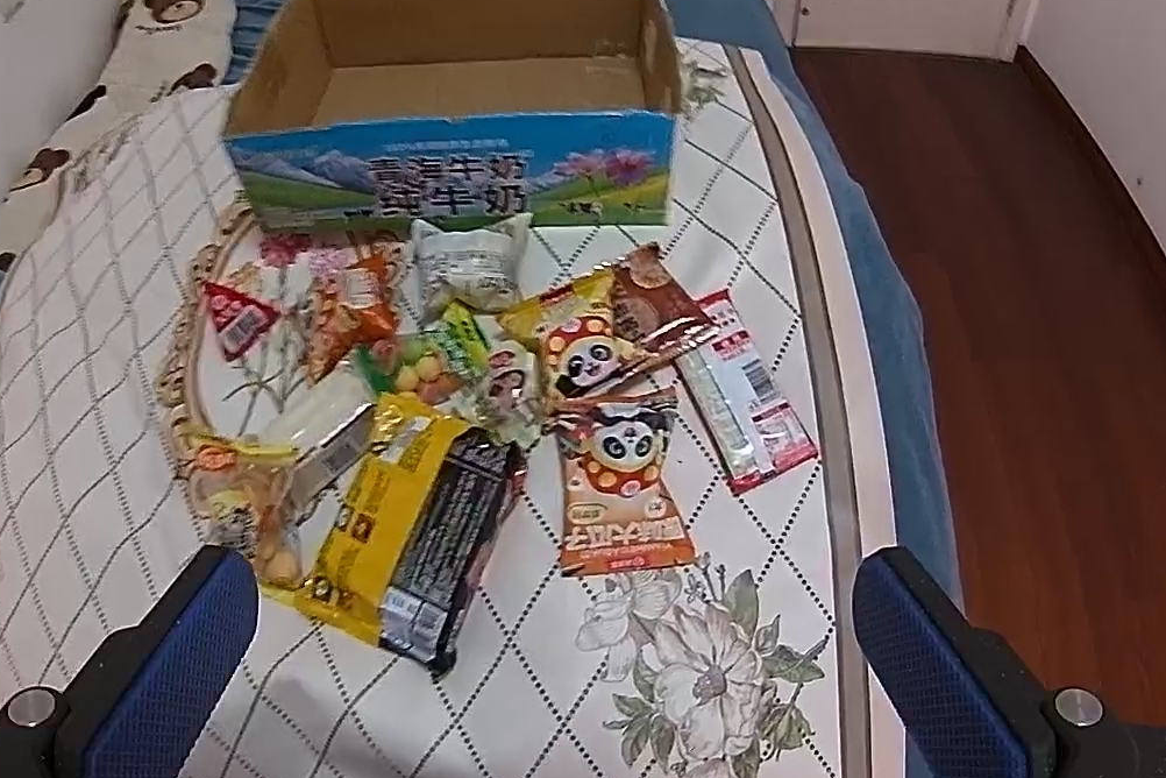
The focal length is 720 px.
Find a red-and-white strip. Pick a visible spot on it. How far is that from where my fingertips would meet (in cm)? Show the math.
Where the fingertips would meet: pixel (562, 541), depth ≈ 12.9 cm
Red-and-white strip: pixel (746, 403), depth ≈ 47.6 cm
Forward = object depth - fingertip depth = 47.6 - 12.9 = 34.7 cm
Right of the fingertips ≈ 12.8 cm
Down from the fingertips ≈ 0.4 cm
Total distance = sqrt(forward^2 + right^2 + down^2) = sqrt(34.7^2 + 12.8^2 + 0.4^2) = 37.0 cm
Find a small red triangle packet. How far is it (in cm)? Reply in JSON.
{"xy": [239, 319], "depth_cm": 52.3}
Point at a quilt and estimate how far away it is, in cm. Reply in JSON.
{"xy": [71, 323], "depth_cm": 57.7}
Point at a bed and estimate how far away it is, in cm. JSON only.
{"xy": [893, 298], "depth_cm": 57.2}
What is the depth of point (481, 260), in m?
0.52
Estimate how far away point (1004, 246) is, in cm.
149.0
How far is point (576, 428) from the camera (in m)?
0.49
